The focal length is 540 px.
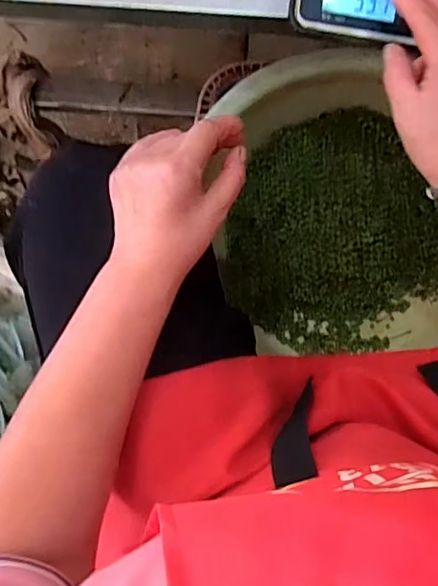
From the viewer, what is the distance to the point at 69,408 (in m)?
0.34

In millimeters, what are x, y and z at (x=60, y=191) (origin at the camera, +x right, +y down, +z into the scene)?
(-120, -77, 431)

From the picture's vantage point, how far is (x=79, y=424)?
13.26 inches

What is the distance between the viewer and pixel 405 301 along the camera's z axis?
0.67 meters

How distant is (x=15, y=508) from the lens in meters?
0.31

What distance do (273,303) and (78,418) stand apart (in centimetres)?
36.2

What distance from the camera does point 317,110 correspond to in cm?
65.2

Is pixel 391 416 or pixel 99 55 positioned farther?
pixel 99 55

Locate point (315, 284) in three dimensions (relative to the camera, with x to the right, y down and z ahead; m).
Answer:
(0.118, -0.009, 0.643)

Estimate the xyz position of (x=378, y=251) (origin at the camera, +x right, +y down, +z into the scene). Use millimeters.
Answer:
(197, -51, 646)

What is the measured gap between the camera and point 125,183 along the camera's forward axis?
0.38 meters

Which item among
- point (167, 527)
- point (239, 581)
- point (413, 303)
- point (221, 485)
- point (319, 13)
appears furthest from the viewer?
point (413, 303)

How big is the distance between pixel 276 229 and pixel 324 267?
0.07 meters

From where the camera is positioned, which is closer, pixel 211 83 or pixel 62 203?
pixel 62 203

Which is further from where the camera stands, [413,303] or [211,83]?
[413,303]

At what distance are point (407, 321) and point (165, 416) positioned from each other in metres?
0.38

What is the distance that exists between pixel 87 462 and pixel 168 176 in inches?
7.30

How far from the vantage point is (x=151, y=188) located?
362 millimetres

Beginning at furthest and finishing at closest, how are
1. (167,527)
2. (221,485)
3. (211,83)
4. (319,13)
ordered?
1. (211,83)
2. (319,13)
3. (221,485)
4. (167,527)

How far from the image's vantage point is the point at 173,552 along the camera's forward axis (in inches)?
8.94

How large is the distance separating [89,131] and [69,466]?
73.2cm

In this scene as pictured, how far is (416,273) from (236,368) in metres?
0.33

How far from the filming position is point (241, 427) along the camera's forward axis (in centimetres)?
41.9
